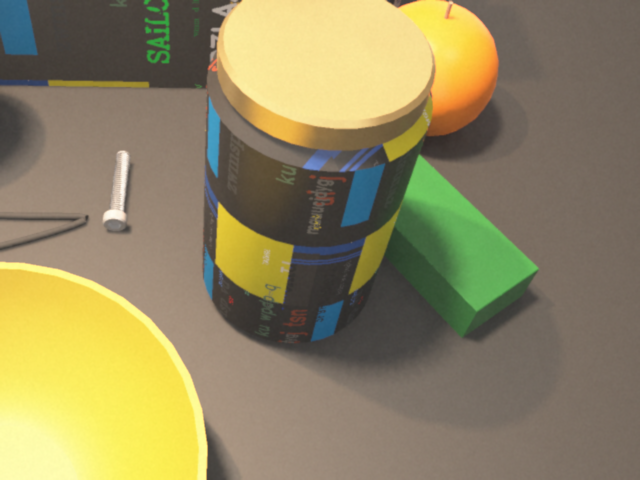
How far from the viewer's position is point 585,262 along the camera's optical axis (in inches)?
17.12

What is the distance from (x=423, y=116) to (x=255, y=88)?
6.8 cm

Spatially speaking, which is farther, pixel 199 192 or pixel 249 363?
pixel 199 192

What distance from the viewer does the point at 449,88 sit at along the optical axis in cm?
42.5

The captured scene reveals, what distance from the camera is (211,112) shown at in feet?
0.940

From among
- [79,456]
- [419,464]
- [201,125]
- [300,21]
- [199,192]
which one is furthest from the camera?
[201,125]

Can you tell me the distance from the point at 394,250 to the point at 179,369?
150 mm

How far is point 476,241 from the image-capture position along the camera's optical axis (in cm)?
39.8

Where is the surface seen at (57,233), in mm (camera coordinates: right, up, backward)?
(-137, 3, -395)

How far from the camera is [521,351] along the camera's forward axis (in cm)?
39.3

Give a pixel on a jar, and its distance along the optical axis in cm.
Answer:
(308,158), 26.9 cm

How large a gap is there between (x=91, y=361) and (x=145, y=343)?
0.109 feet

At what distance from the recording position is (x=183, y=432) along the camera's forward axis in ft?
0.975

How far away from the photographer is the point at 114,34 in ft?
1.427

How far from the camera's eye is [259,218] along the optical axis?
0.299 metres

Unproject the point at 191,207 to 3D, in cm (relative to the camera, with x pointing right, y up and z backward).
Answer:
(-7.1, 1.8, -41.9)

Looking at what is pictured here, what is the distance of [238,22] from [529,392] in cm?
22.9

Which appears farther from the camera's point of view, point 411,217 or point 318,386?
point 411,217
